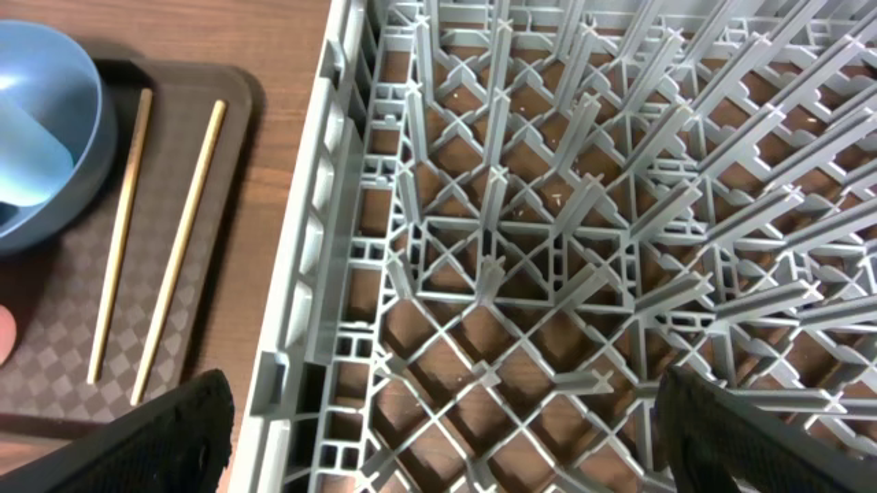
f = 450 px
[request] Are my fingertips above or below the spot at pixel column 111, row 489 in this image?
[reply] above
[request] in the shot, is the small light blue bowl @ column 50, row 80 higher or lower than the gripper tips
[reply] higher
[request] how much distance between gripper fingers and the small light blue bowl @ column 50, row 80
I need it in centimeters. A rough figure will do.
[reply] 45 cm
